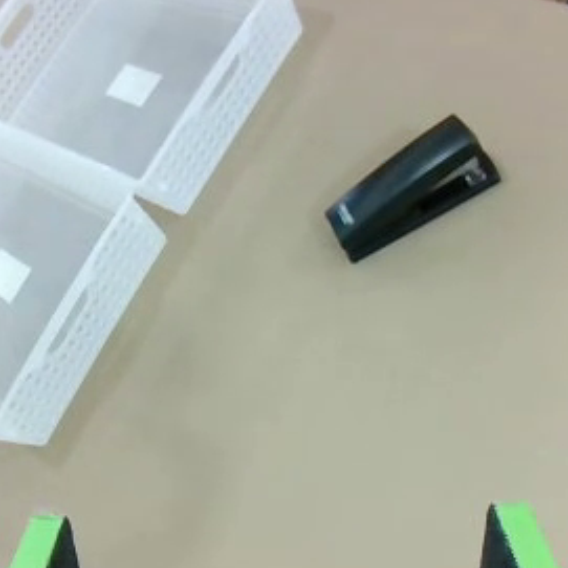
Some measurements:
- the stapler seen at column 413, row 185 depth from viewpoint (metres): 0.479
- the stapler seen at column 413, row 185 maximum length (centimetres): 11.3
